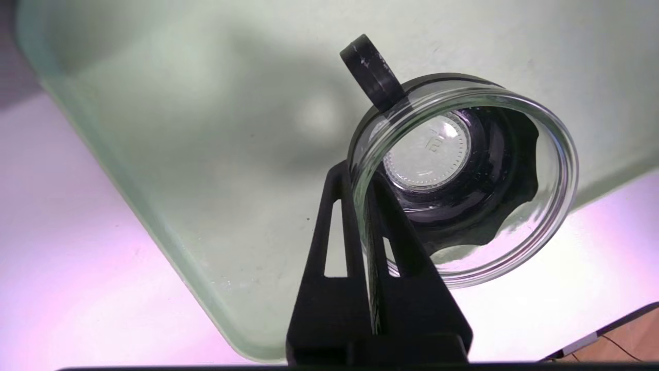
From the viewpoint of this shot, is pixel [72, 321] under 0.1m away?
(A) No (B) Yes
A
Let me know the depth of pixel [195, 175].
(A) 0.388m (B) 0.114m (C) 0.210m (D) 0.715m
C
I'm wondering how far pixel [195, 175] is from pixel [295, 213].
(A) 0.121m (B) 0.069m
B
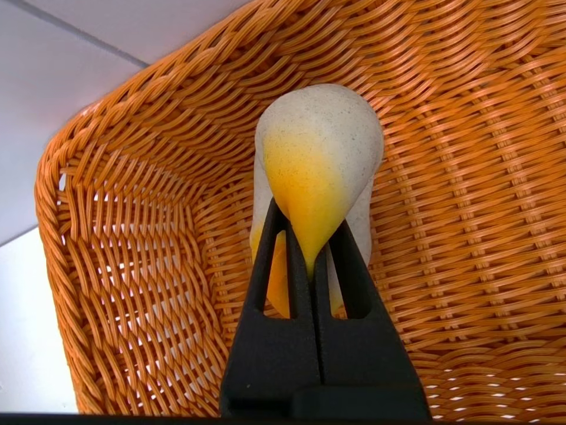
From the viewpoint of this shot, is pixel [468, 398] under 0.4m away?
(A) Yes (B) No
A
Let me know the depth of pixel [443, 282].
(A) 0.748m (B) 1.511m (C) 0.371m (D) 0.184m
D
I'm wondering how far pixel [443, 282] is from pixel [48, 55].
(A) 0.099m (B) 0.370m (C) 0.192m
C
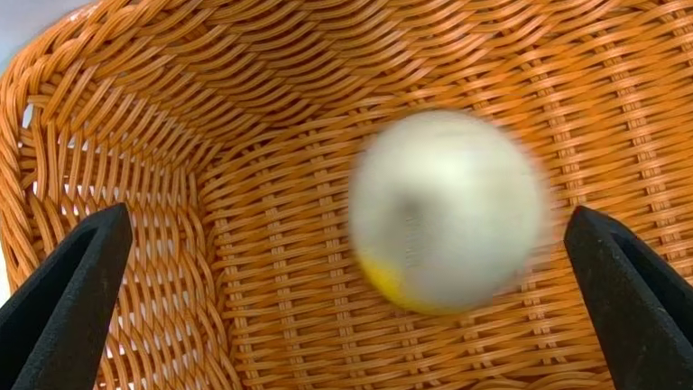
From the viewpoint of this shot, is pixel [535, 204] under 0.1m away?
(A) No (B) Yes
A
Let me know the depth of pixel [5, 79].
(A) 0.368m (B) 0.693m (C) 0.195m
C
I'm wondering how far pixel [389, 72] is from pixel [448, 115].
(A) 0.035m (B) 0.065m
A
